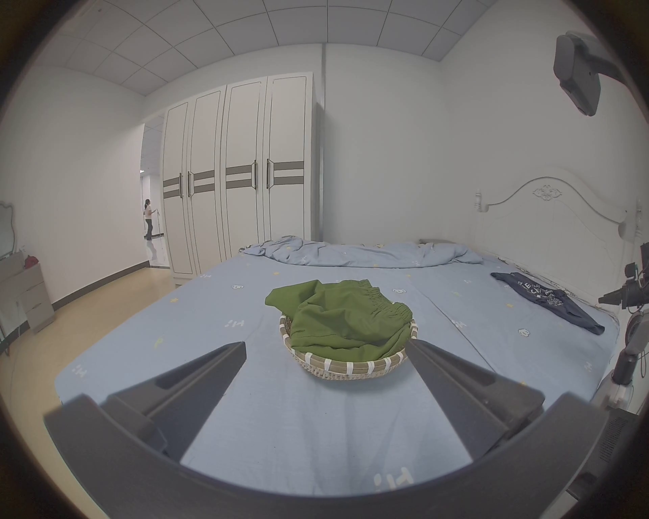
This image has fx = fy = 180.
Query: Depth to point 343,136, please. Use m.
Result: 1.635 meters.
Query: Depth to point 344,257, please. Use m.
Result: 0.930 meters.
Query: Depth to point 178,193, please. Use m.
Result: 1.339 meters.
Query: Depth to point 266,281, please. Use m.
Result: 0.700 meters.
